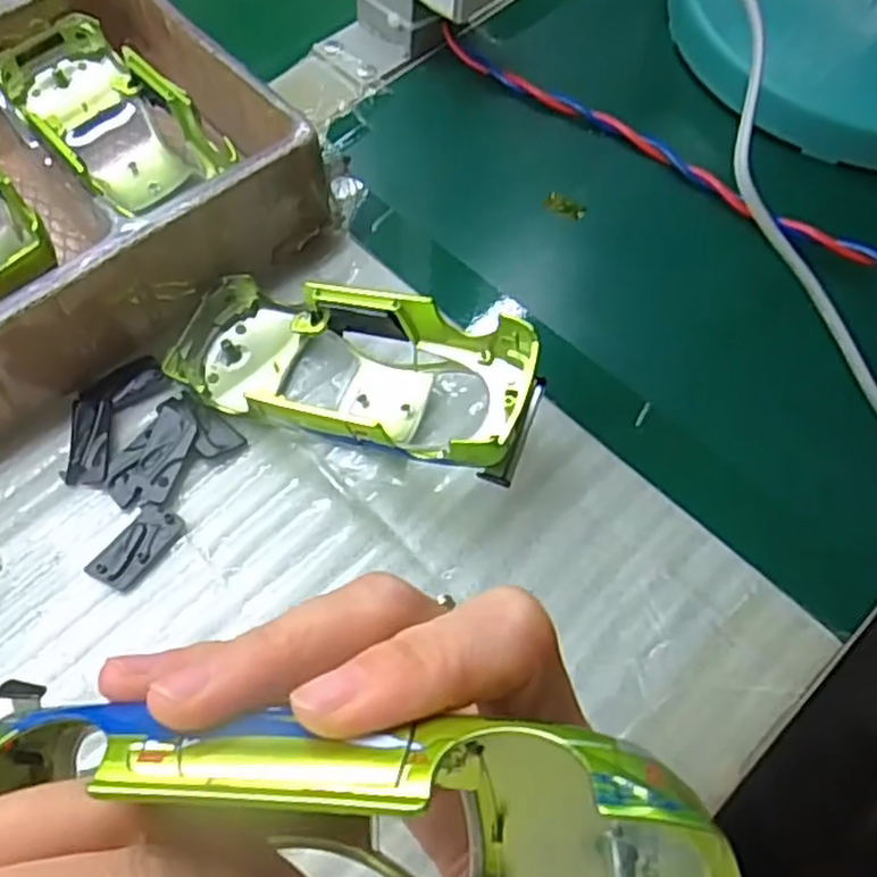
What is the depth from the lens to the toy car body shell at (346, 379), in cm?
28.5
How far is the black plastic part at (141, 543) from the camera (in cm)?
27.3
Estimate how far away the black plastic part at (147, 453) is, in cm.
28.6
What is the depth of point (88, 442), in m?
0.290
